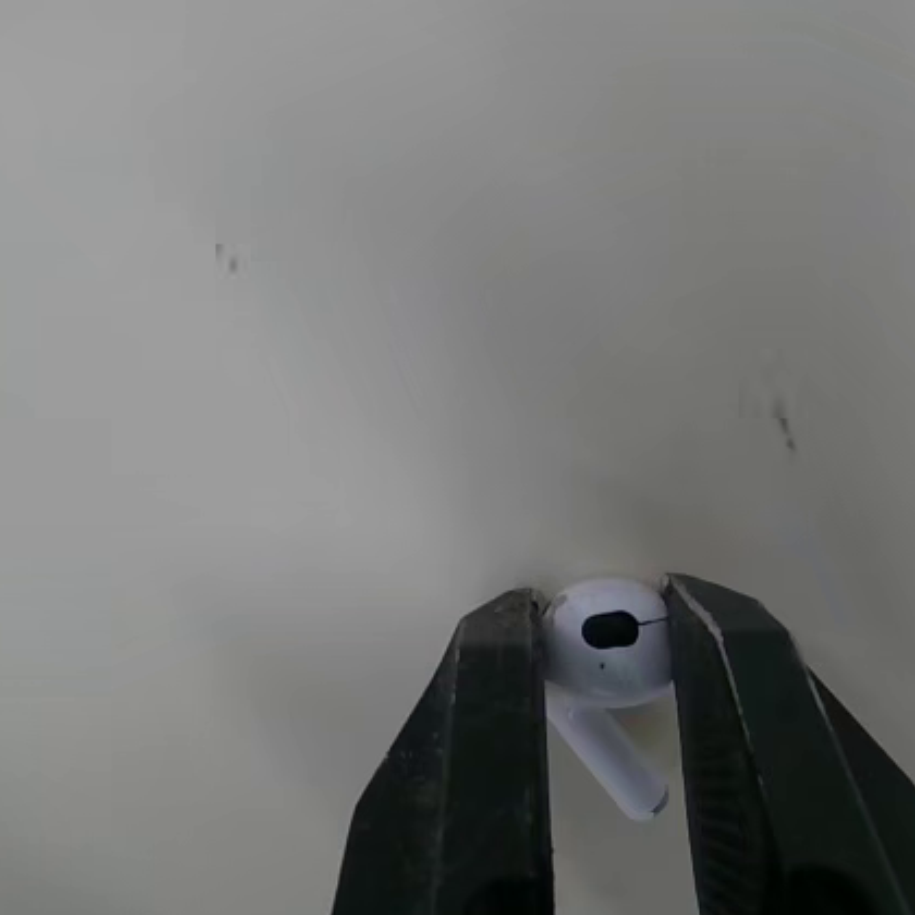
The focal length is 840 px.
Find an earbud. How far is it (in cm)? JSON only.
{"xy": [606, 637], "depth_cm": 9.6}
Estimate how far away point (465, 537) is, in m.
0.104
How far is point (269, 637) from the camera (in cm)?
10.5
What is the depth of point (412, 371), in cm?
9.8
